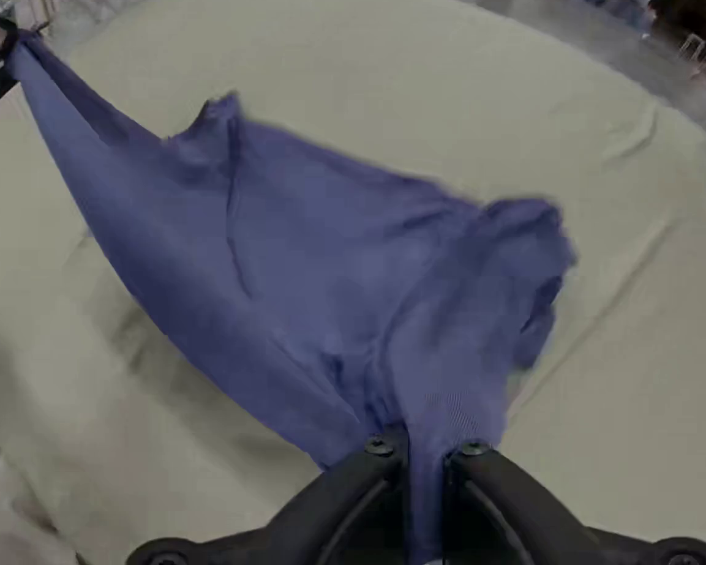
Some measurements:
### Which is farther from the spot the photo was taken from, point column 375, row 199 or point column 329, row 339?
Point column 375, row 199.

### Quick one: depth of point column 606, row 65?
0.704 meters.

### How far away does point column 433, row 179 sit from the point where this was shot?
0.411 meters.

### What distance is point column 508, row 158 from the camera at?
0.441 meters.

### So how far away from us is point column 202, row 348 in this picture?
0.274 meters.

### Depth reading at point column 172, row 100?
0.485 meters.

